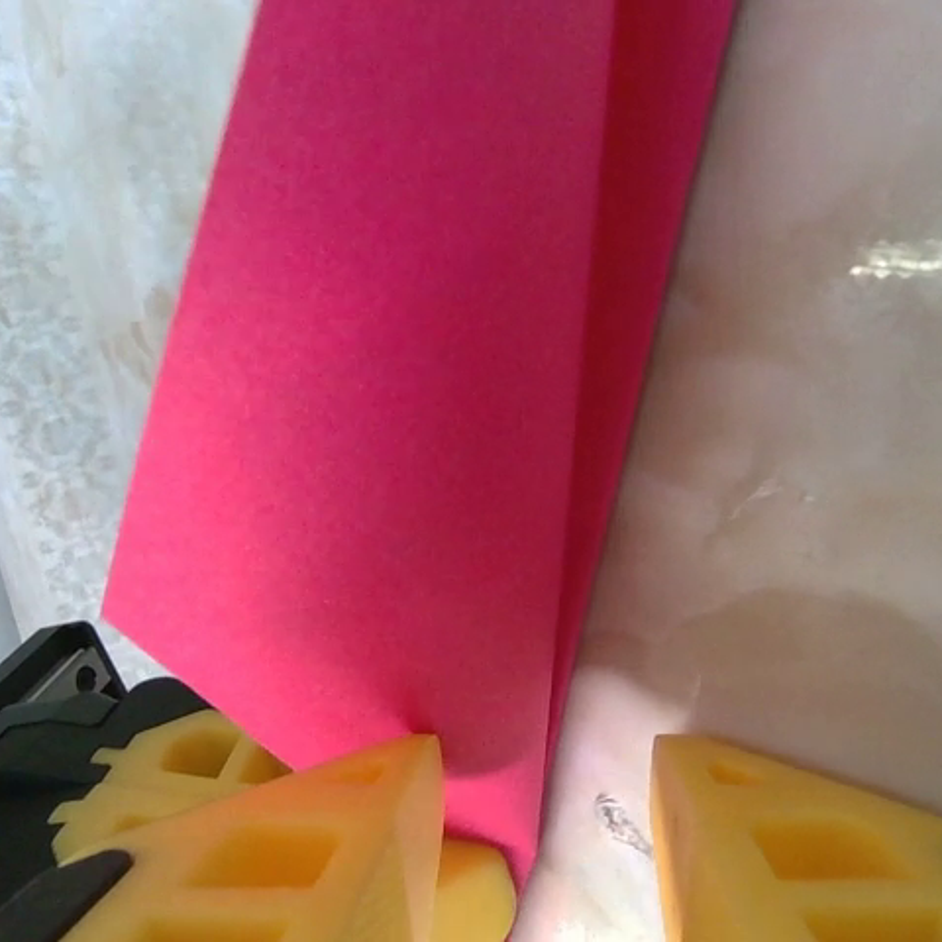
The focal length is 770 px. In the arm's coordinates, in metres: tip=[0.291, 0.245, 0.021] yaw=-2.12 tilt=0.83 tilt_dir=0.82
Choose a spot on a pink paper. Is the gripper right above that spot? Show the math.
Pink paper: at (350, 560)
Where the gripper would land: (618, 728)
Gap right in the image ≈ -0.021 m
Gap up in the image ≈ 0.025 m
Image right, in the arm's axes = (cos(yaw), sin(yaw)) = (cos(-2.12), sin(-2.12)) = (-0.522, -0.853)
Image up, in the arm's axes = (-sin(yaw), cos(yaw)) = (0.853, -0.522)
Move = gap right × image right + gap up × image up = -0.021 × (-0.522, -0.853) + 0.025 × (0.853, -0.522) = (0.032, 0.005) m
Goal = tip + move = (0.291, 0.245) + (0.032, 0.005) = (0.323, 0.250) m
Distance to move = √(0.032² + 0.005²) = 0.032 m
Lined up (within 0.02 m)? 0.032 ≥ 0.02, so no
